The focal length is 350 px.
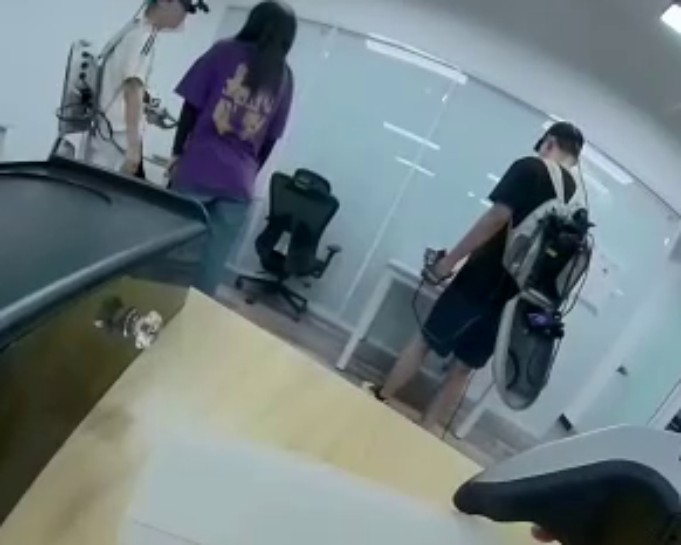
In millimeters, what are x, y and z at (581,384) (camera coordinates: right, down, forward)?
(2367, 921, 3059)

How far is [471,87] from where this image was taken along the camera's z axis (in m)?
3.181

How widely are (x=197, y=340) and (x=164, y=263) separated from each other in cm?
6.9

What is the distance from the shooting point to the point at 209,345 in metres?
0.236

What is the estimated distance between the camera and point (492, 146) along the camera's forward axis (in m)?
3.164

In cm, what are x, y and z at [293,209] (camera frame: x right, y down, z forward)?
(-34.1, -47.8, 274.9)

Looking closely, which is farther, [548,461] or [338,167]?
[338,167]

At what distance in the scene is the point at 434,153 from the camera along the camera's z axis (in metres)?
3.242

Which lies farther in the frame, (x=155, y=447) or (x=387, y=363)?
(x=387, y=363)

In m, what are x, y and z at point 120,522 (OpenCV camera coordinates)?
(-0.080, 0.086, 0.090)

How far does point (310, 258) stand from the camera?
2.888 meters

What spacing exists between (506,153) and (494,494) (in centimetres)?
350.8

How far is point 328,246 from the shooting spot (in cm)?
318.7

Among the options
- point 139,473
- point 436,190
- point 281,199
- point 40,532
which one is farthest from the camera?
point 436,190

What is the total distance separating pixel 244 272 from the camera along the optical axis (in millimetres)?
3433

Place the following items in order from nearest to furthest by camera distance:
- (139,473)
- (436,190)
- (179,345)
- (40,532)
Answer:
1. (40,532)
2. (139,473)
3. (179,345)
4. (436,190)

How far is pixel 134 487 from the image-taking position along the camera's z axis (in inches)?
4.21

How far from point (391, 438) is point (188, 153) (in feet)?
5.151

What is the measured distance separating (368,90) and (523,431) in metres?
3.487

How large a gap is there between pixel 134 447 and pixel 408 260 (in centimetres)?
325.5

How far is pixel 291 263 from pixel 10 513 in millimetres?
2774

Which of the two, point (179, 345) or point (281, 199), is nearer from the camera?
point (179, 345)

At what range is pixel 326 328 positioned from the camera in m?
3.141
